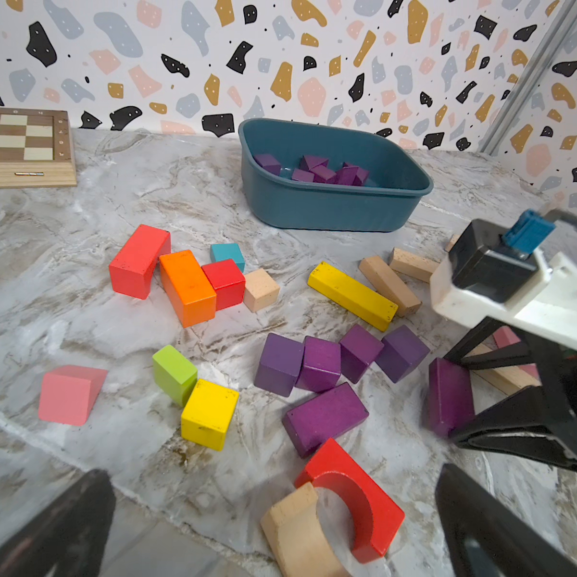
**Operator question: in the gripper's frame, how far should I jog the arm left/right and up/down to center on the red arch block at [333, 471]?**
35 millimetres right; 87 millimetres down

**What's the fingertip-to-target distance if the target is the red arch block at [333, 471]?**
about 116 millimetres

